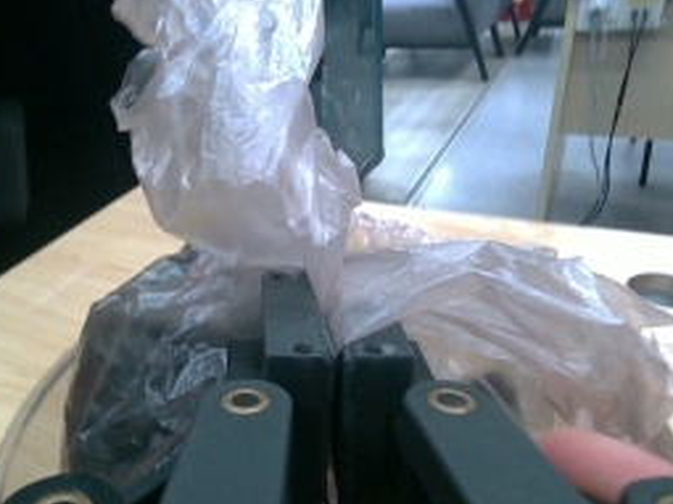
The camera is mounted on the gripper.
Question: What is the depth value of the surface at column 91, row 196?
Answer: approximately 1.433 metres

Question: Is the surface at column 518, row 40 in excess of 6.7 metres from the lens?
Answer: no

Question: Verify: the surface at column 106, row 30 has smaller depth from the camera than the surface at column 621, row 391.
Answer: no

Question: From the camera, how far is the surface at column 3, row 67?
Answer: approximately 1.154 metres

